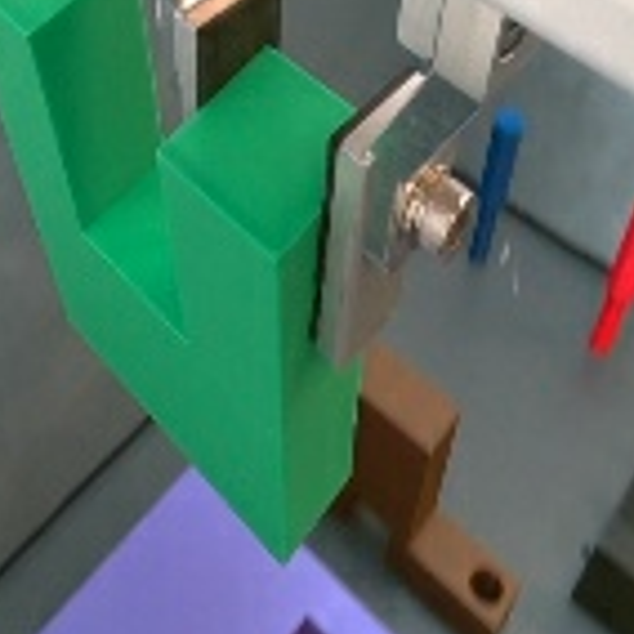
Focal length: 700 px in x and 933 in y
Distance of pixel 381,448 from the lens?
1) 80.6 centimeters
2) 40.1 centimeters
2
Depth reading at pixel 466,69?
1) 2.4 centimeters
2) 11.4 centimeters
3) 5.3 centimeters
2
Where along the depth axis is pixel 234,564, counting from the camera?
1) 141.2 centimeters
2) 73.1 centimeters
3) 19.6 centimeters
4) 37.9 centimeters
4
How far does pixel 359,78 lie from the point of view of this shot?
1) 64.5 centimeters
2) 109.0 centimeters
1
